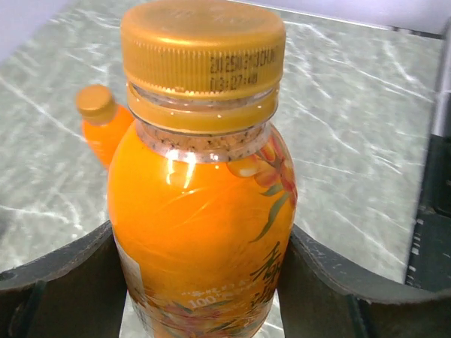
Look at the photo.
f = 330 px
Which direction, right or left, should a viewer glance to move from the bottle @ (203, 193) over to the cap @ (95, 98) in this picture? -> Left.
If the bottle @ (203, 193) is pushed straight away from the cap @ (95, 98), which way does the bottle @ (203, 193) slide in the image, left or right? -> Right.
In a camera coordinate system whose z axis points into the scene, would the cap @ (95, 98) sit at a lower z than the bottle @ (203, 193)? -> No.
